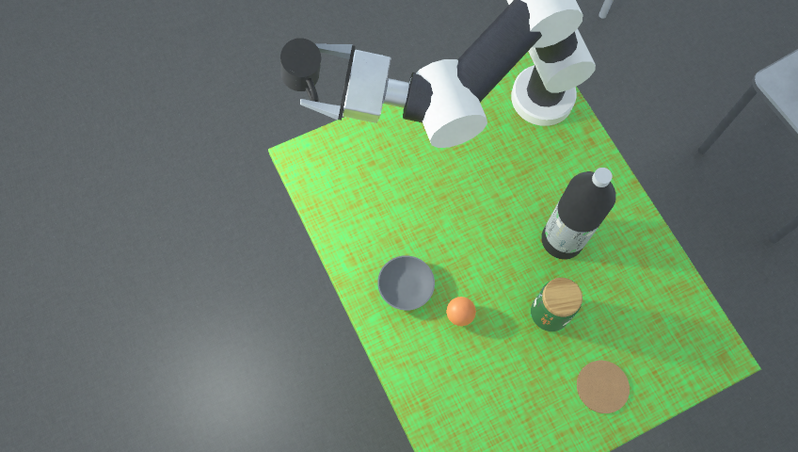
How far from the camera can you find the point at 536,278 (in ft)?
5.342

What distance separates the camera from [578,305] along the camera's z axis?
58.51 inches

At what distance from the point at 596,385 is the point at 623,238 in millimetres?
314

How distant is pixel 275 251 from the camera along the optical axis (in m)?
2.620

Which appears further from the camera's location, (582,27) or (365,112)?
(582,27)

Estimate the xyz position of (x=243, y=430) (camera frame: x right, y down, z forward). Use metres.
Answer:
(-0.464, 0.610, 2.414)

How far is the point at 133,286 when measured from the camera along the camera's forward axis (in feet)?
8.408

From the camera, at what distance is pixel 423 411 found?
1525mm

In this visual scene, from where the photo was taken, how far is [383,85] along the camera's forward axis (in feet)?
4.455

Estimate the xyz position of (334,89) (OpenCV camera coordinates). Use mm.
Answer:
(-226, -478, 2844)

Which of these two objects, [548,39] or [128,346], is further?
[128,346]

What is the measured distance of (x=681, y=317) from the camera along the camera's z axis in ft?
5.277

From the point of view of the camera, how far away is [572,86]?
1.635m

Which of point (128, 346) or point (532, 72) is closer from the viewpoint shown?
point (532, 72)

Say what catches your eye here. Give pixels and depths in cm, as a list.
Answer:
- mug [301, 66]: 133.0 cm
- coaster [602, 387]: 154.9 cm

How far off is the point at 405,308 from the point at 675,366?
53.6 centimetres

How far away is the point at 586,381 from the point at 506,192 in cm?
41.7

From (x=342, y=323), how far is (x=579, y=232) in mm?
1197
